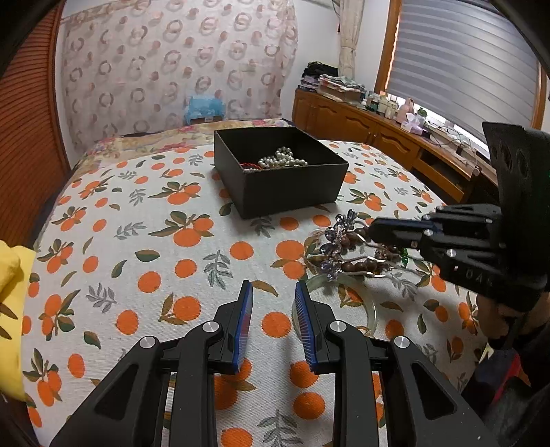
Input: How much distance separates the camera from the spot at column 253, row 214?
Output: It's 216 mm away.
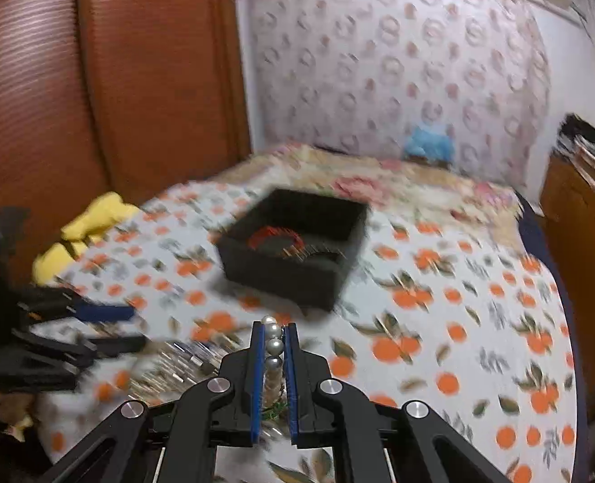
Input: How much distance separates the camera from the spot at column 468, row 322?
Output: It's 232 mm away.
